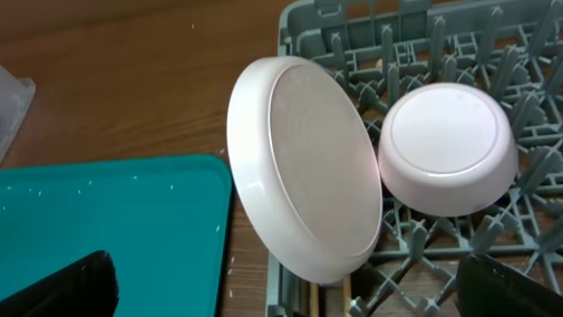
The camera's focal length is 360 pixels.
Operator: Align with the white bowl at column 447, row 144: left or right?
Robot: right
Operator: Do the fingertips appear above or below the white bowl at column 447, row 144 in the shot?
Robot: below
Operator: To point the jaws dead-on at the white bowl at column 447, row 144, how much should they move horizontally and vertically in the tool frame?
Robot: 12.5 cm right, 5.1 cm down
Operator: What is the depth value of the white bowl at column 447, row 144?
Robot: 28.4 cm
